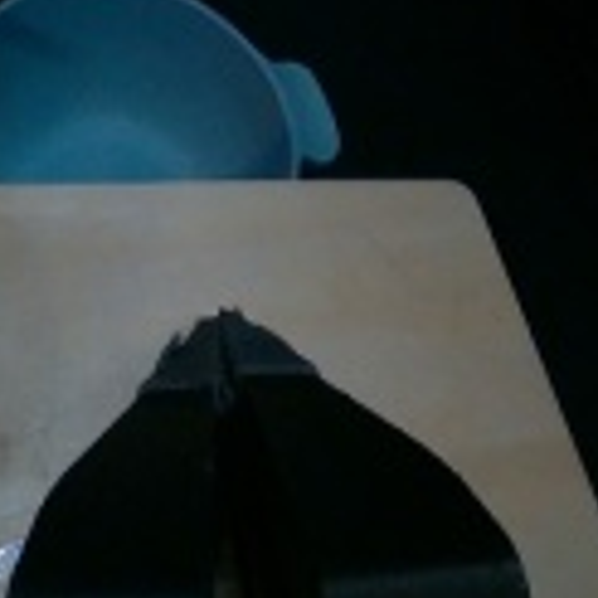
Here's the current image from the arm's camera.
Operator: Next, the distance between the surface at <289, 415> and the surface at <162, 537>.
Robot: 2.9 centimeters.
Operator: The surface at <289, 415> — depth?
Robot: 10.5 centimeters.
Operator: Is the surface at <333, 522> less than 20 centimeters out from the lens? (yes/no)
Robot: Yes.
Operator: From this vantage point, how far off is the surface at <162, 537>?
Robot: 8.0 centimeters.
Operator: Taking depth into account, what's the distance between the surface at <85, 585> and the surface at <80, 488>?
Robot: 1.5 centimeters.
Operator: Estimate the camera's range to the surface at <80, 488>.
Robot: 8.7 centimeters.
